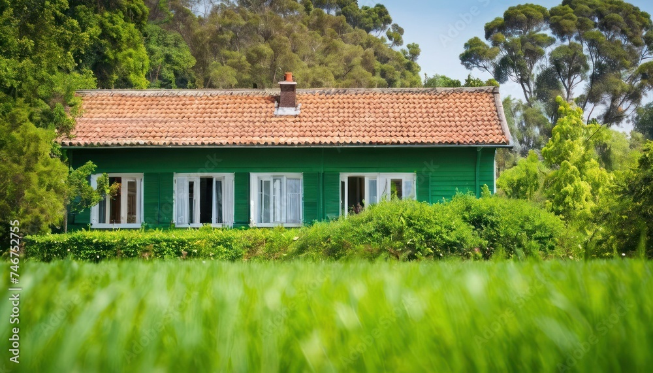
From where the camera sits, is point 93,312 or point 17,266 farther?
point 17,266

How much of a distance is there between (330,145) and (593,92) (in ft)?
169

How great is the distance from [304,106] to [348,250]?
1146 cm

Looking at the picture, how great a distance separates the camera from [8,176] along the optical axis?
53.4ft

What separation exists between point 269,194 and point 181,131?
355cm

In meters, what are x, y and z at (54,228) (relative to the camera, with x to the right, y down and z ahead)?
(-8.70, 1.36, 20.41)

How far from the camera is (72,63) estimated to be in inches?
812

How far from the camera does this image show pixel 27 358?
107 cm

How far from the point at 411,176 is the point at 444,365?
19897 millimetres

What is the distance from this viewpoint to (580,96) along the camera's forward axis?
211 feet

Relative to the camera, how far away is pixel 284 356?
1146 mm

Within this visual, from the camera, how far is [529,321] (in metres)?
1.22

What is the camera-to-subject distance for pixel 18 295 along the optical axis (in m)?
1.49

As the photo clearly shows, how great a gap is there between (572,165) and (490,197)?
10541 millimetres

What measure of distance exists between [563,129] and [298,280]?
22928 millimetres

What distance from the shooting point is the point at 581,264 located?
240 centimetres

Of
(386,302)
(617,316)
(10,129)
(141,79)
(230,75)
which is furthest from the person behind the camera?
(230,75)

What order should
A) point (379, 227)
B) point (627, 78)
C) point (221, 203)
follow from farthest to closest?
point (627, 78)
point (221, 203)
point (379, 227)

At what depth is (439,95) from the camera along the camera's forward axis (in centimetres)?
2336

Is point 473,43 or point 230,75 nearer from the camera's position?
point 230,75

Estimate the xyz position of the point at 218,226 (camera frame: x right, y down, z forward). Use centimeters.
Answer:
(-352, 130, 2077)

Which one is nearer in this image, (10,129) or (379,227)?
(379,227)

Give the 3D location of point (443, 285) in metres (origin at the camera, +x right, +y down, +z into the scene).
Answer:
(0.32, 0.27, 1.75)
